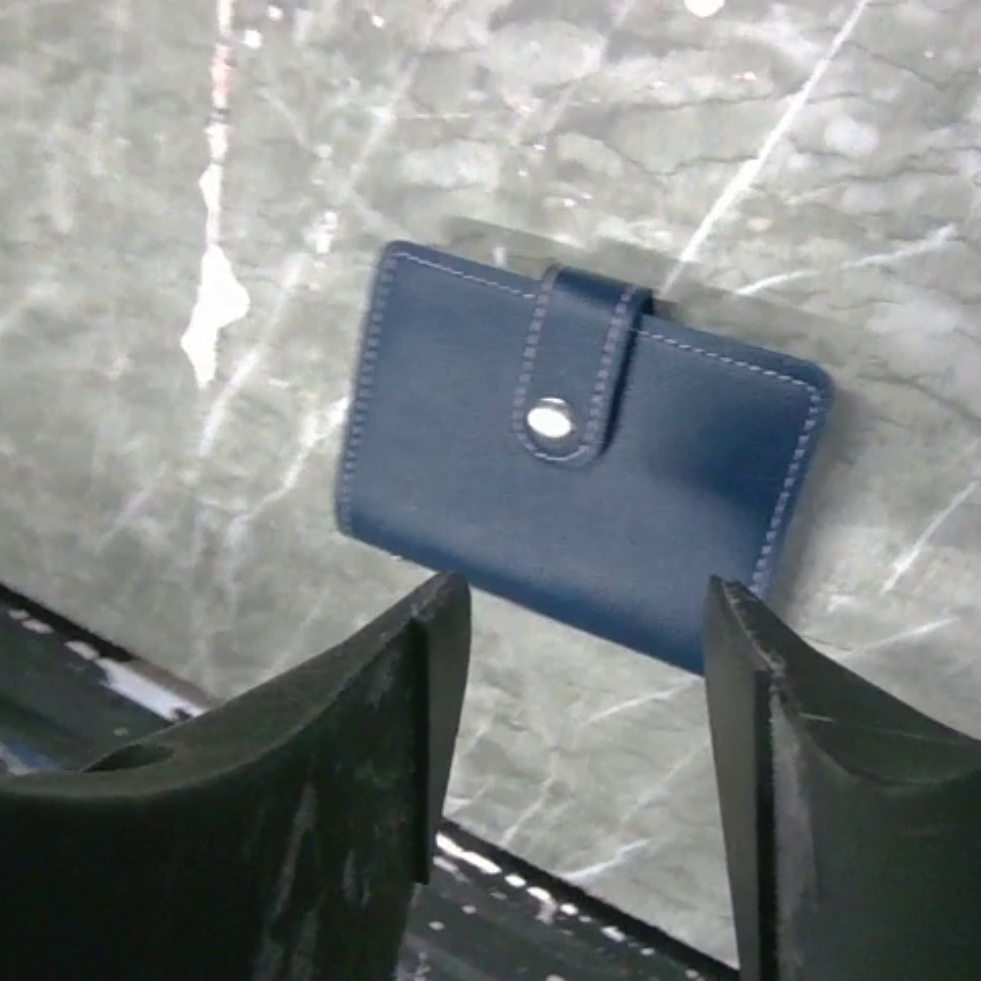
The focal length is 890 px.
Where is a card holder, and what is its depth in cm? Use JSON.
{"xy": [581, 440], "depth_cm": 19.0}
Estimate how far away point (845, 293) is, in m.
0.179
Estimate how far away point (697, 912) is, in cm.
23.8
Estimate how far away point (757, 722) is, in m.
0.095
